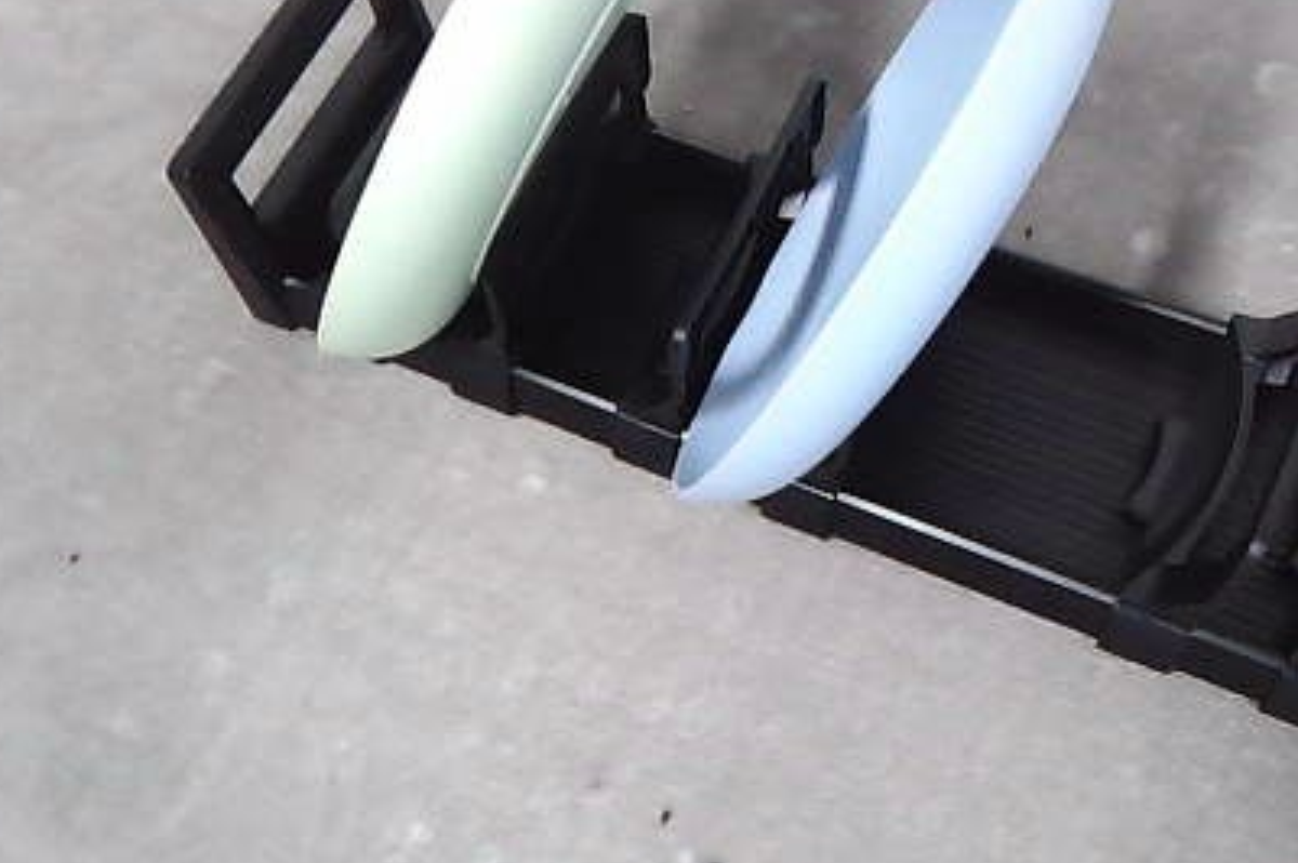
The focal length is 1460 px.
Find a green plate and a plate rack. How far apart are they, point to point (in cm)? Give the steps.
Green plate: at (498, 95), depth ≈ 35.2 cm
Plate rack: at (1036, 468), depth ≈ 46.7 cm
Difference in the image plane ≈ 17.4 cm
Depth difference = 46.7 - 35.2 = 11.5 cm
Straight-line distance = √(difference in the image plane² + depth difference²) = √(17.4² + 11.5²) = 20.9 cm
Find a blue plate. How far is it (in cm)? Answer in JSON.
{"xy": [926, 176], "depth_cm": 30.5}
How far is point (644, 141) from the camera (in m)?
0.50
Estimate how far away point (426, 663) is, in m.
0.46
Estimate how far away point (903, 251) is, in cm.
31.2
